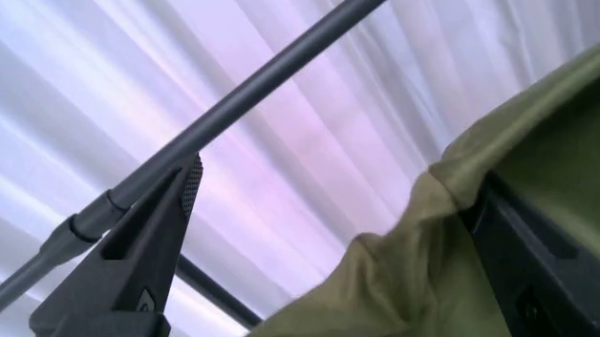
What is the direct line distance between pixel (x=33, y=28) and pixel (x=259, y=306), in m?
1.108 m.
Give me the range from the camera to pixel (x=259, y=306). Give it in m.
1.181 m.
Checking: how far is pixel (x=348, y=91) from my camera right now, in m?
1.086 m.
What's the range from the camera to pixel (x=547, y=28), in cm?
123.9 cm.
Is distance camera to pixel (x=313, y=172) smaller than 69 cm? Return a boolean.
False
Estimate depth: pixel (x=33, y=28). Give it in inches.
29.9 in.
